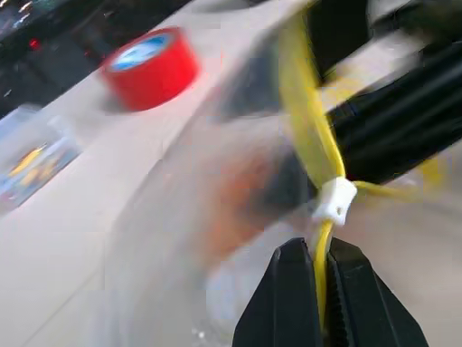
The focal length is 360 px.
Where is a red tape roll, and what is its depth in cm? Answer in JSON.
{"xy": [153, 68], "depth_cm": 38.1}
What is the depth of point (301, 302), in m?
0.066
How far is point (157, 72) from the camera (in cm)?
38.5
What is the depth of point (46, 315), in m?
0.236
